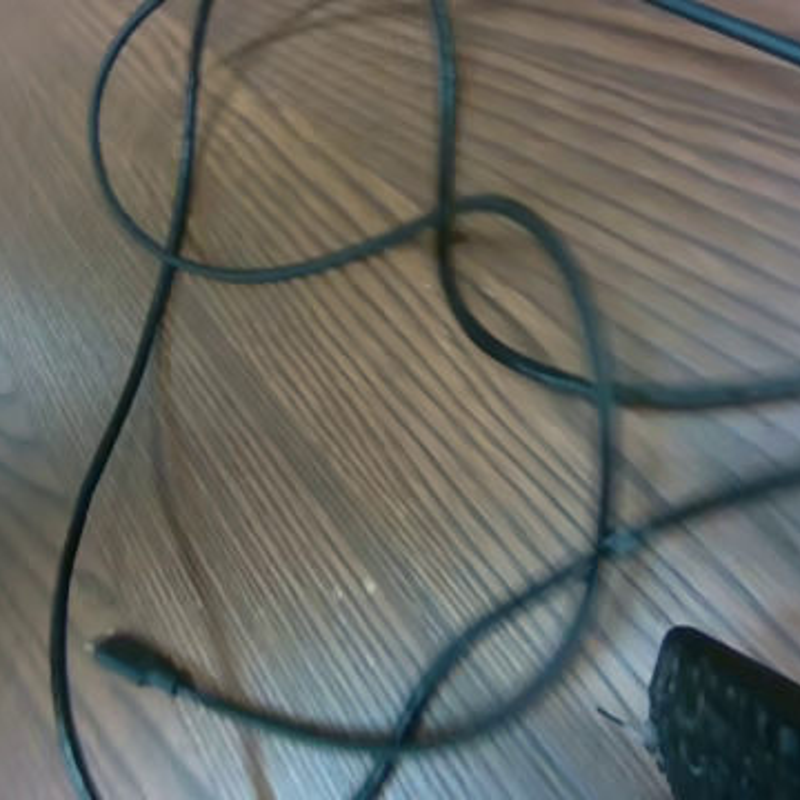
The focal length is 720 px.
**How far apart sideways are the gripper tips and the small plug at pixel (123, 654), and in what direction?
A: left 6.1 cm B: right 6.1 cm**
A

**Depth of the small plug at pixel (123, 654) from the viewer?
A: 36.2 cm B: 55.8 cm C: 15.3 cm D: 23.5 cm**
D

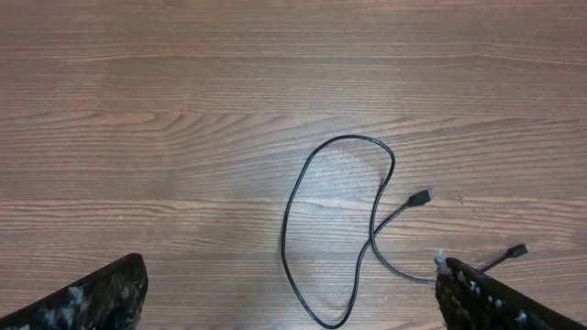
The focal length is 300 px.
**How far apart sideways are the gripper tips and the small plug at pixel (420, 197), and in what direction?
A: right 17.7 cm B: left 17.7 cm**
A

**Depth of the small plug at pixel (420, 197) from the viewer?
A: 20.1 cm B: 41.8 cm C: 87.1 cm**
B

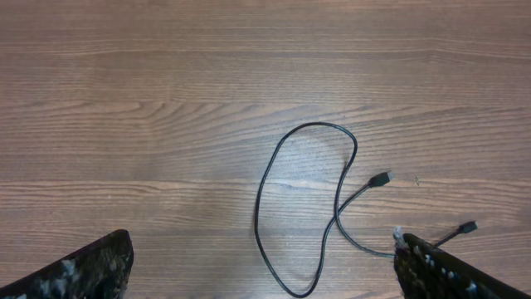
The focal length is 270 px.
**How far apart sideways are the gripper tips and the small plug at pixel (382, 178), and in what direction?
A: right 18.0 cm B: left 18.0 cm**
A

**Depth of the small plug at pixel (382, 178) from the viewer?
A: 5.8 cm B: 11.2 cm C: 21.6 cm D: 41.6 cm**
D

